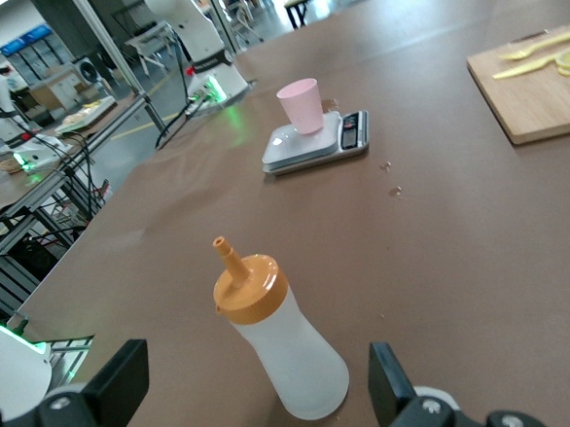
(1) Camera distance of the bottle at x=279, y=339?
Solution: Somewhere near 28.7 cm.
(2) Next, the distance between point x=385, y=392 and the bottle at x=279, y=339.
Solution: Straight line: 17.3 cm.
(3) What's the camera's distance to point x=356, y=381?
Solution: About 35.2 cm.
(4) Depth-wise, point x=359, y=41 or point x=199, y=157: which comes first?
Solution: Point x=199, y=157, I think.
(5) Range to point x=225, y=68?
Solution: That's 119.5 cm.
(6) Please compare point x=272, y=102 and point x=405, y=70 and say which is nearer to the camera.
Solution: Point x=405, y=70.
